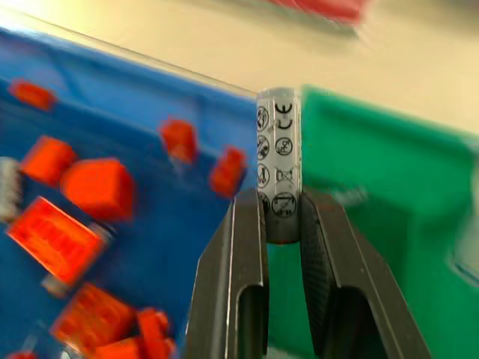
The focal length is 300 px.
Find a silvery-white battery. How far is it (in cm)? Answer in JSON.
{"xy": [278, 105], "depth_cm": 9.0}
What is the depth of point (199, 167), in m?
0.235
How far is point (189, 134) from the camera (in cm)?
22.1
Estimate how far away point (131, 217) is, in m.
0.219
